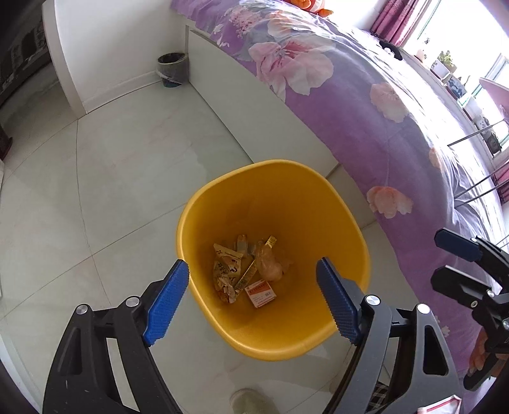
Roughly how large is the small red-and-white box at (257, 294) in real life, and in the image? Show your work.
True size ≈ 5.1 cm
Edge pixels: (249, 299), (271, 287)
Size in pixels = √((271 − 249)² + (299 − 287)²) = 25 px
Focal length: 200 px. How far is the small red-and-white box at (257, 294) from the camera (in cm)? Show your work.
Distance from the camera = focal length × true size / size in pixels = 200 × 5.1 / 25 = 40.8 cm
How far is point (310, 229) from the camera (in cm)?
32.1
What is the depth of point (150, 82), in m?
0.800
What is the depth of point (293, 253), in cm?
40.2
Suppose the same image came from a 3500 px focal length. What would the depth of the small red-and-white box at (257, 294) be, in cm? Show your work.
Distance from the camera = focal length × true size / size in pixels = 3500 × 5.1 / 25 = 714.0 cm
